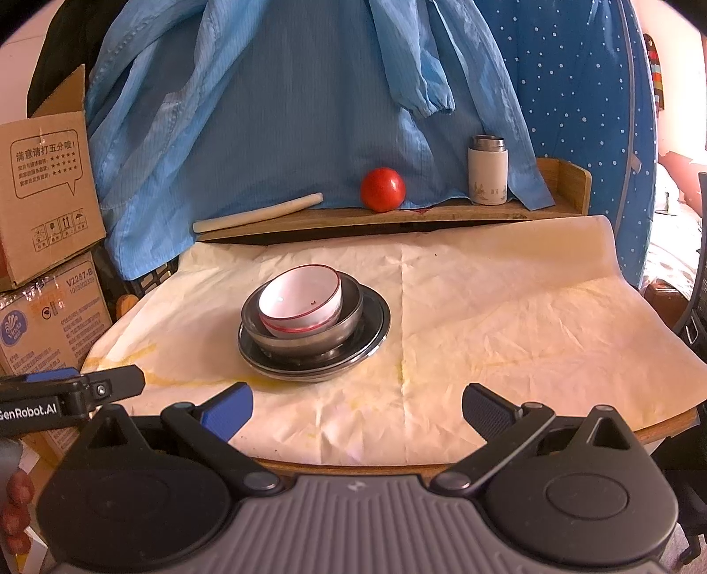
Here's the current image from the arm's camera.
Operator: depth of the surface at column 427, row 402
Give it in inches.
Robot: The depth is 10.9 inches.
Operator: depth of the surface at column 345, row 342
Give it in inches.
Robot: The depth is 12.6 inches.
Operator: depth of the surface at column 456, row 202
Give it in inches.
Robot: The depth is 20.2 inches.
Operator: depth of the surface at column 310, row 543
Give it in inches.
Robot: The depth is 1.5 inches.
